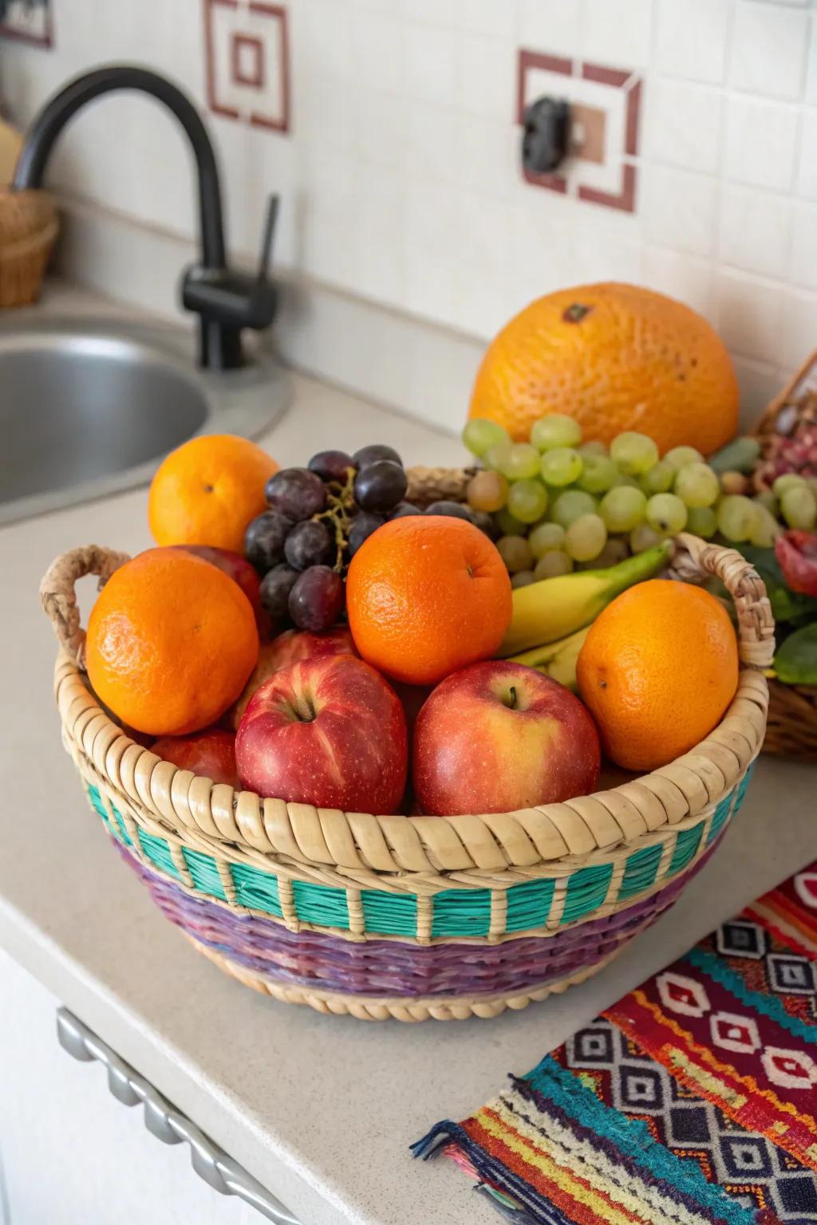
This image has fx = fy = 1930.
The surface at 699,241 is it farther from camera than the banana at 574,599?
yes
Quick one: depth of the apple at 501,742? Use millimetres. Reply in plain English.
Relative to the camera, the apple at 501,742 sits at a depth of 784mm.
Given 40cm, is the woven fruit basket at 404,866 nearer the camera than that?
no
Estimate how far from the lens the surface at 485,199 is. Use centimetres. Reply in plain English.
Relative to the camera, the surface at 485,199 sits at a depth of 132cm.
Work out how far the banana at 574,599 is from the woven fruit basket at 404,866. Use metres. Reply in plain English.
The banana at 574,599 and the woven fruit basket at 404,866 are 0.21m apart.
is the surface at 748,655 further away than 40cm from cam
yes
